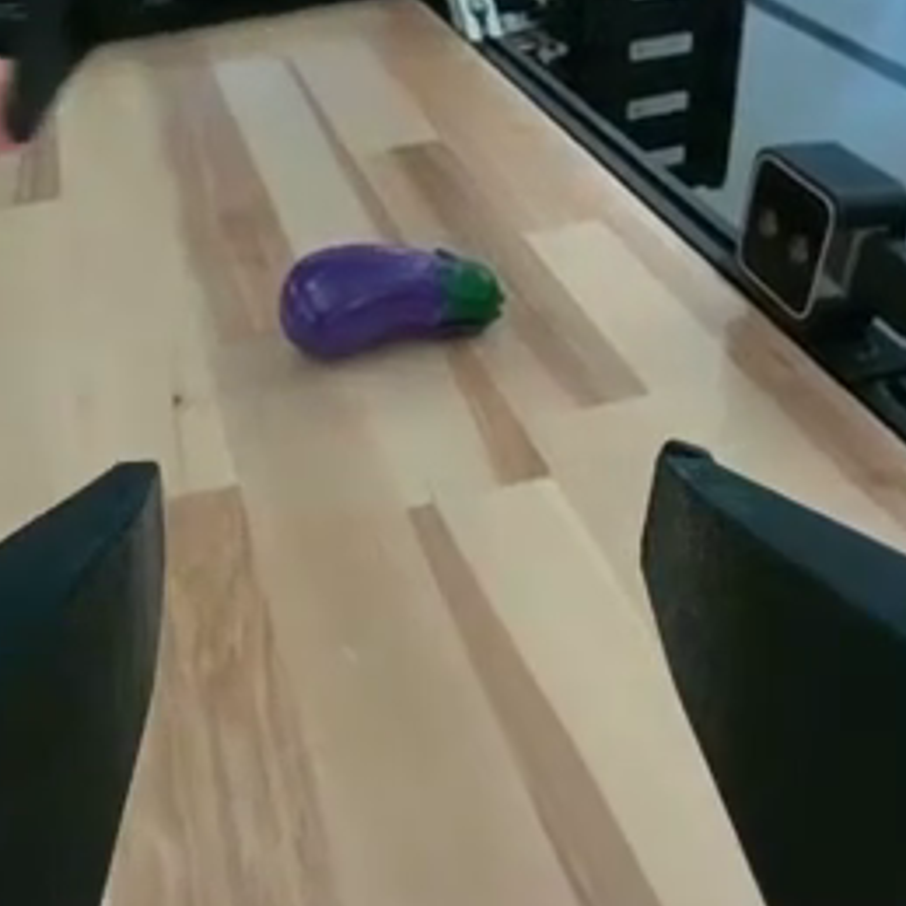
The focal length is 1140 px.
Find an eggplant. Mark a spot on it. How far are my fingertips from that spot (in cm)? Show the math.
Where the fingertips would meet: pixel (396, 506), depth ≈ 11.0 cm
Eggplant: pixel (369, 295), depth ≈ 38.4 cm
Ahead = object depth - fingertip depth = 38.4 - 11.0 = 27.4 cm
Right of the fingertips ≈ 1.6 cm
Down from the fingertips ≈ -2.3 cm
Total distance = √(ahead² + right² + down²) = √(27.4² + 1.6² + (-2.3)²) = 27.5 cm
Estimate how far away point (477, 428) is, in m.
0.36
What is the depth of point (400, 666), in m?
0.28
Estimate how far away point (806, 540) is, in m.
0.08
